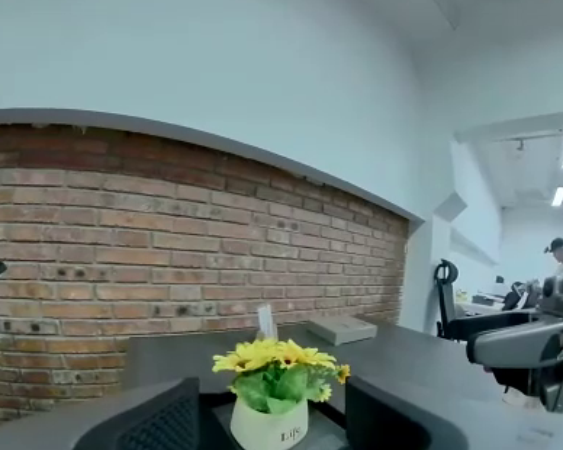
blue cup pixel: no blue cup visible
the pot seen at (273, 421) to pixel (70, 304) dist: 69.2 centimeters
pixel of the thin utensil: no thin utensil visible
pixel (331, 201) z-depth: 109.9 centimeters
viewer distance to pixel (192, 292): 69.7 centimeters
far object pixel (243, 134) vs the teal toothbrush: can't see any teal toothbrush
